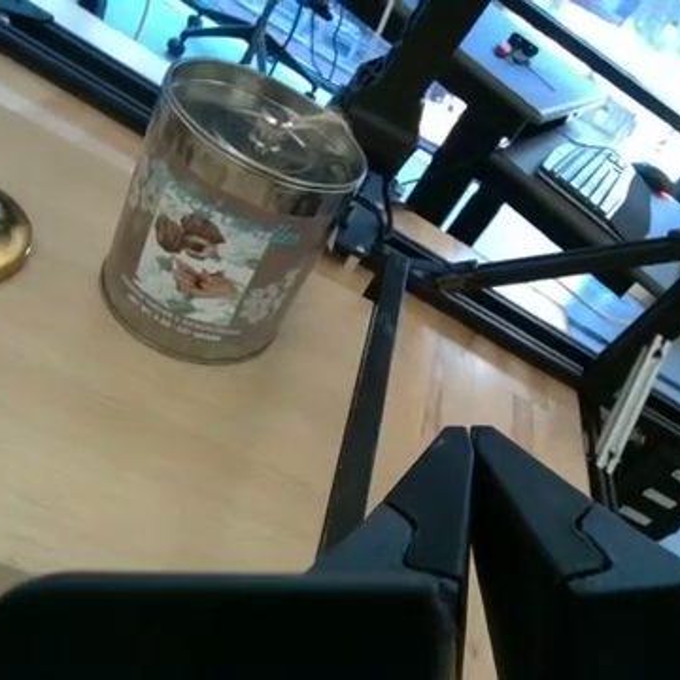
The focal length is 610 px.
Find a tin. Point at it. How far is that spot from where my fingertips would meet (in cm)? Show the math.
Where the fingertips would meet: pixel (464, 453), depth ≈ 11.0 cm
Tin: pixel (248, 176), depth ≈ 19.5 cm
Ahead = object depth - fingertip depth = 19.5 - 11.0 = 8.5 cm
Right of the fingertips ≈ -6.1 cm
Down from the fingertips ≈ -7.4 cm
Total distance = √(ahead² + right² + down²) = √(8.5² + (-6.1)² + (-7.4)²) = 12.8 cm
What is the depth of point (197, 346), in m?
0.24
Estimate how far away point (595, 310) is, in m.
0.86
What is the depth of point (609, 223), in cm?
95.7
